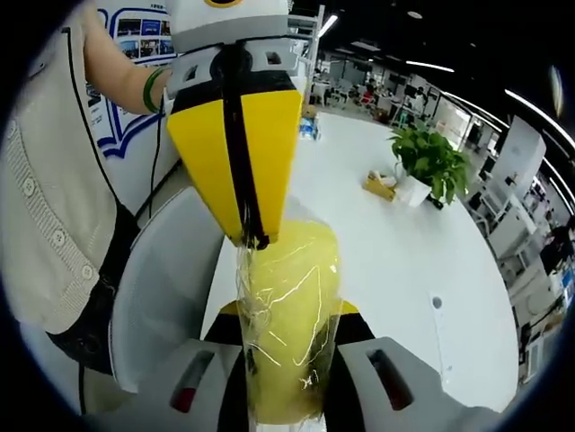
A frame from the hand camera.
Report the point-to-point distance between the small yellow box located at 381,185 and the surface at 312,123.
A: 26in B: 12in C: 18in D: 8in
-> A
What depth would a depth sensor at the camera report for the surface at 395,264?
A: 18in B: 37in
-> A
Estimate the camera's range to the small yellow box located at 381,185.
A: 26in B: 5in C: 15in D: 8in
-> A
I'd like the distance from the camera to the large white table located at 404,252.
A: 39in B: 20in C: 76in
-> B
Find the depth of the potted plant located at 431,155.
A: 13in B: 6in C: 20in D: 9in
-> C
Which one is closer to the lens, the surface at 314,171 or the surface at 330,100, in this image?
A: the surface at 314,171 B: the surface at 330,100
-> A
